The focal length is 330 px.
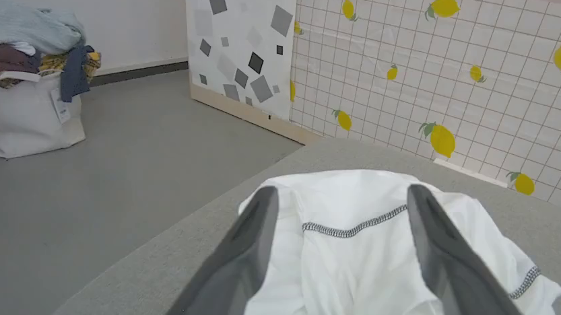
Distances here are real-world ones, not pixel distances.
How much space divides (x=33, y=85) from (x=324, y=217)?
1.140m

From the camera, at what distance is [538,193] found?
32.84 inches

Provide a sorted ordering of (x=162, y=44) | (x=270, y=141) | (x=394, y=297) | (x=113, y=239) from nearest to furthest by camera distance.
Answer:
(x=394, y=297)
(x=113, y=239)
(x=270, y=141)
(x=162, y=44)

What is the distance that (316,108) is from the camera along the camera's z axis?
121.4 centimetres

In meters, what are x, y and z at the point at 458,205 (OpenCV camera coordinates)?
(0.155, 0.042, 0.270)

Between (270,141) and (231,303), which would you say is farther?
(270,141)

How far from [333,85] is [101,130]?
912 millimetres

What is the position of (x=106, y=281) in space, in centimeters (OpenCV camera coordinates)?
(-15.3, 11.0, 30.9)

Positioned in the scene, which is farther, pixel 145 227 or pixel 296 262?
pixel 145 227

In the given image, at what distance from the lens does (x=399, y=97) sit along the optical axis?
100.4 centimetres

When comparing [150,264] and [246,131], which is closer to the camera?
[150,264]

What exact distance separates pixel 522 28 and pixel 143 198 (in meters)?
1.122

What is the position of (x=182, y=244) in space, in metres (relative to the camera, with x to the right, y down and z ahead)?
(-0.098, 0.088, 0.346)

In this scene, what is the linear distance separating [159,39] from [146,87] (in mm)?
263

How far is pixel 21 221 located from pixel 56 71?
1.593 feet

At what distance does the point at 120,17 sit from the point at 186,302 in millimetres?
1877

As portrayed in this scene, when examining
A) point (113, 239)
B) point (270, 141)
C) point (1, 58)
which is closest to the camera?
point (113, 239)

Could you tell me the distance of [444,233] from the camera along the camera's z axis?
0.275 ft

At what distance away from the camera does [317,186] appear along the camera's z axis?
325mm

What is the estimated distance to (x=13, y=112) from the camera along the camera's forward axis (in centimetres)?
109.2

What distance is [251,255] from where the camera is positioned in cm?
8.4

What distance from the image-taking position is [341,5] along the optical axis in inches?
40.21

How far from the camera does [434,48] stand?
893 mm
